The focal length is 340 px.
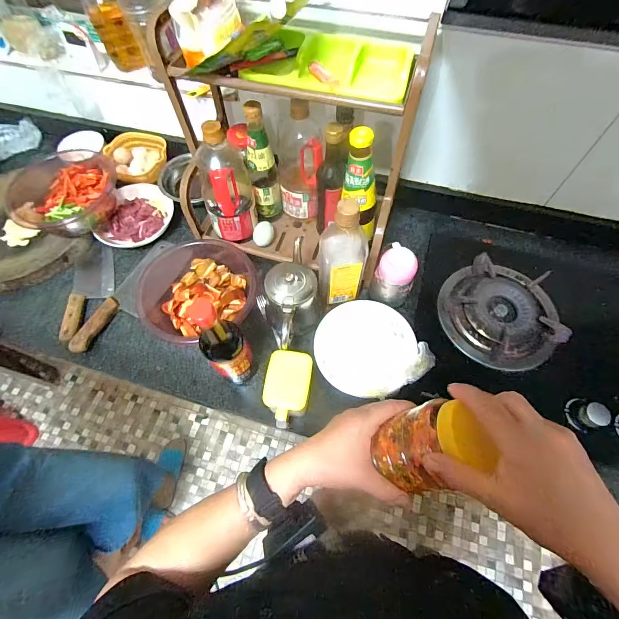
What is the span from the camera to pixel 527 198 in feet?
2.397

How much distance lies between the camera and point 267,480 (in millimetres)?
348

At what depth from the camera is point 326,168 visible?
2.046 ft

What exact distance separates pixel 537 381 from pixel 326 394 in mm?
500

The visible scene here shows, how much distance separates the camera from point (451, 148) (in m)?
0.678

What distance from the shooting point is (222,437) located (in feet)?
4.351

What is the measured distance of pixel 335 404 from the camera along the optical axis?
0.611 metres

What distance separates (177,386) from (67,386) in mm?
1134

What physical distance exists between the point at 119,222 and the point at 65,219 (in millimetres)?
101

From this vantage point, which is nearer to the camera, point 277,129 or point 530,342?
point 530,342

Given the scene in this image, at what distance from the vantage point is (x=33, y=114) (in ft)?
3.075

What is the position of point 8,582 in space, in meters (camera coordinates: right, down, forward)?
(-0.530, 0.480, 0.591)

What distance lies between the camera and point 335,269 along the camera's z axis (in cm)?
55.4

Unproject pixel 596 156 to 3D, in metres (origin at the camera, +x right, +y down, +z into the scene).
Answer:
(0.531, -0.283, 0.621)

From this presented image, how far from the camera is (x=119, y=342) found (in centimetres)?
66.7

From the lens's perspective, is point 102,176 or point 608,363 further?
point 102,176

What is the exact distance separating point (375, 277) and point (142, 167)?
2.152ft

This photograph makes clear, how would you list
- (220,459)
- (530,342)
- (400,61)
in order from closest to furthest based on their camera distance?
1. (400,61)
2. (530,342)
3. (220,459)

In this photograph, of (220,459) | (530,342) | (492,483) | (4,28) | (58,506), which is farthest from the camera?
(220,459)

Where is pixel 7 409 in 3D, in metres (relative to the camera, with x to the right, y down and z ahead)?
(-1.241, 0.410, 1.381)

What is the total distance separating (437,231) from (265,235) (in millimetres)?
393

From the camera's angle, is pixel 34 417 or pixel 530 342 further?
pixel 34 417

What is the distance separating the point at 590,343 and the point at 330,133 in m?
0.683
